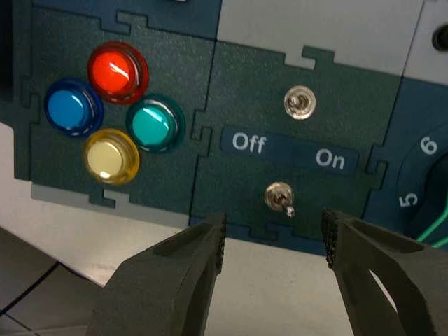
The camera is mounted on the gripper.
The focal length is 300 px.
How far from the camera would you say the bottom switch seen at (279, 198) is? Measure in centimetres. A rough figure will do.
About 17 centimetres.
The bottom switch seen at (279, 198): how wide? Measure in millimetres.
Around 17 millimetres, I'd say.
